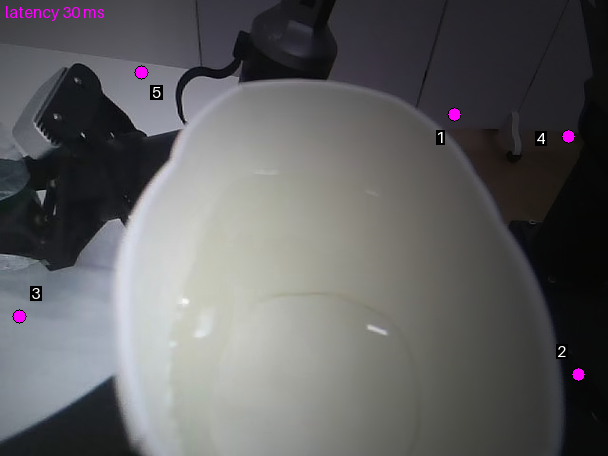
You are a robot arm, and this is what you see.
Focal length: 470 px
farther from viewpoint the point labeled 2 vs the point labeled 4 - The point labeled 4
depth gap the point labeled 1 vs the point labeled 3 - 1.7 m
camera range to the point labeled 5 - 0.7 m
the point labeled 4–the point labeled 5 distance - 2.1 m
